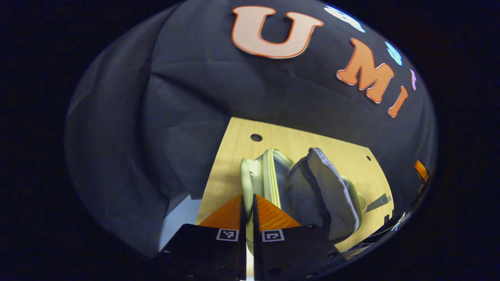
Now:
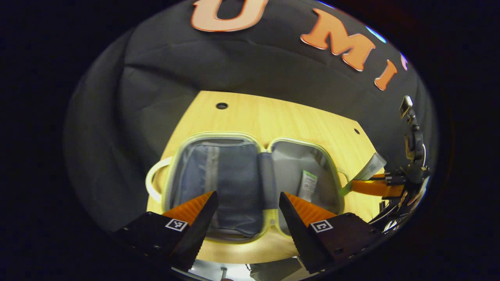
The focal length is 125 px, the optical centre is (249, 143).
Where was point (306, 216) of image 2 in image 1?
on the gripper
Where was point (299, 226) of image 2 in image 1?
on the gripper
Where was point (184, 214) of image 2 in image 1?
on the gripper
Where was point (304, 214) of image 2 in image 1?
on the gripper
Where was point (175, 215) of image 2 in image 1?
on the gripper
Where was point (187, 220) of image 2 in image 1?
on the gripper
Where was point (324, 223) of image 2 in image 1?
on the gripper
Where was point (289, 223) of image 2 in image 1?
on the gripper
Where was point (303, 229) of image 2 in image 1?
on the gripper
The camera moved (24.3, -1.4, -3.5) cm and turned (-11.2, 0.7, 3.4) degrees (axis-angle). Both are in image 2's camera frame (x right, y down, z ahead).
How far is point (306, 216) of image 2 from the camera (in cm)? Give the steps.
In image 1: it moves with the camera, so can't triangulate
Depth ≈ 8.6 cm
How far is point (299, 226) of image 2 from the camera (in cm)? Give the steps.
In image 1: it moves with the camera, so can't triangulate
Depth ≈ 7.3 cm
